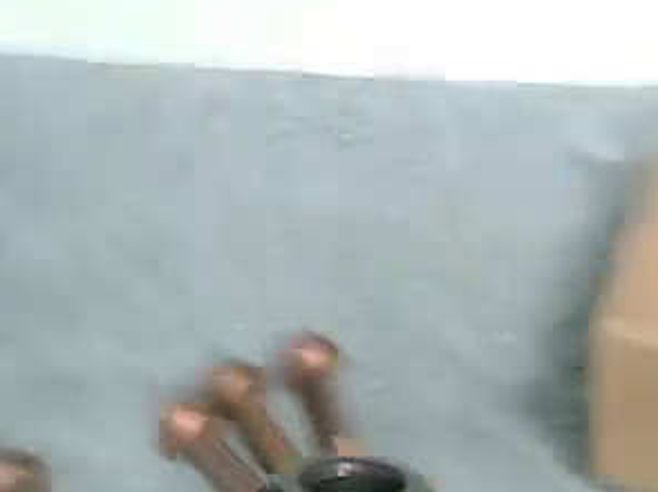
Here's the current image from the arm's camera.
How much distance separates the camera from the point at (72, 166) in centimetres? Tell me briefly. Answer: 45.8 cm or so.
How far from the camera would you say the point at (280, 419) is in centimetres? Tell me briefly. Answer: 29.6 cm, roughly.
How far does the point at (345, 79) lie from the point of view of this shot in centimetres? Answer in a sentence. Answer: The depth is 49.6 cm.
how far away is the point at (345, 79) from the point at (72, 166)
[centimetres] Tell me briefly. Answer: Best guess: 13.5 cm.
